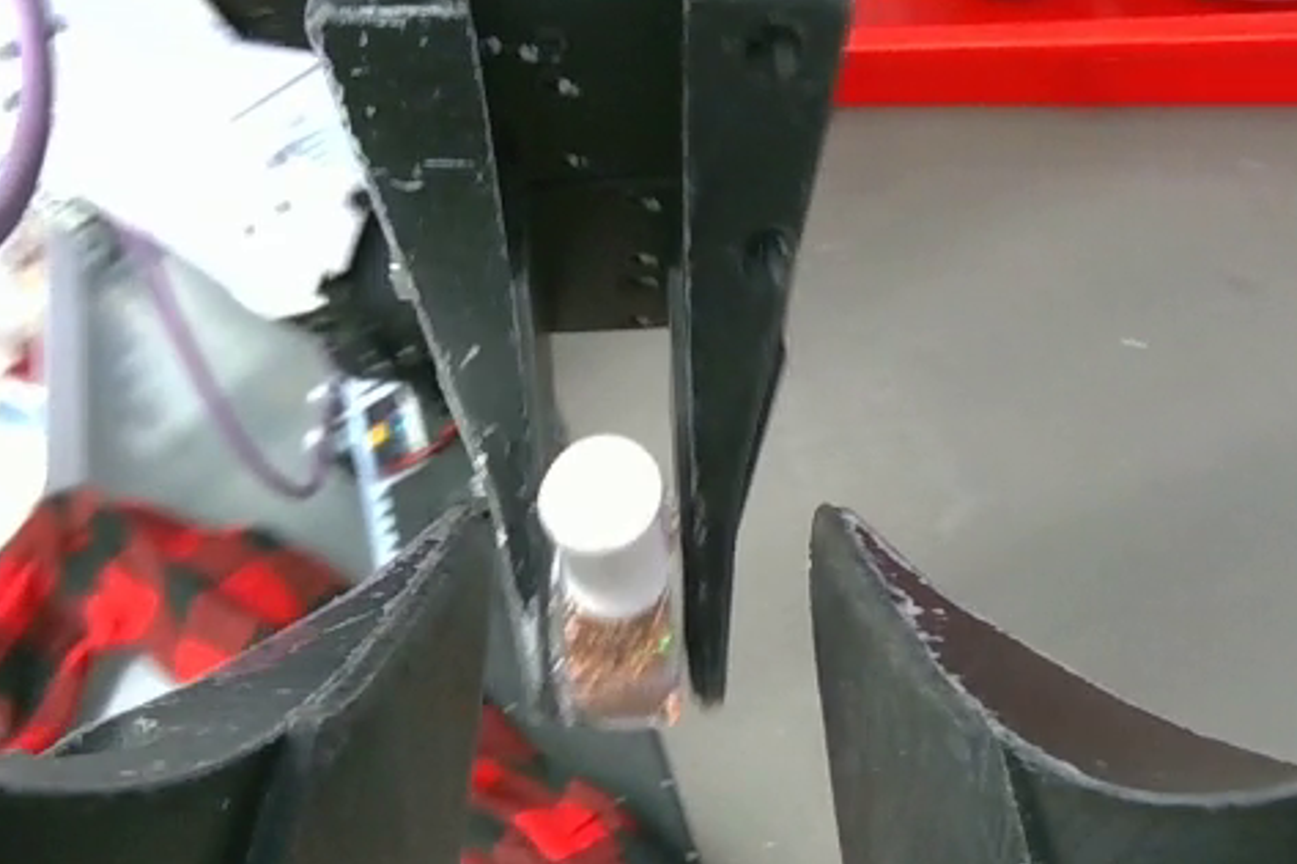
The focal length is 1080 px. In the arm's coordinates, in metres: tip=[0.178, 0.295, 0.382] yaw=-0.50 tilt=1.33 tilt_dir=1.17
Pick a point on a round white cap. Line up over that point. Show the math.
Round white cap: at (604, 492)
Spot straight below the gripper: (653, 530)
Error right in the picture: about -0.003 m
Error up in the picture: about 0.003 m
Picture right, in the arm's axes = (cos(yaw), sin(yaw)) = (cos(-0.50), sin(-0.50)) = (0.878, -0.479)
Picture up, in the arm's axes = (-sin(yaw), cos(yaw)) = (0.479, 0.878)
Move = error right * picture right + error up * picture up = -0.003 * (0.878, -0.479) + 0.003 * (0.479, 0.878) = (-0.001, 0.004) m
New position = tip + move = (0.178, 0.295) + (-0.001, 0.004) = (0.177, 0.299) m
Distance to move = sqrt((-0.001)^2 + 0.004^2) = 0.004 m
Lined up already (within 0.02 m)? 0.004 < 0.02, so yes
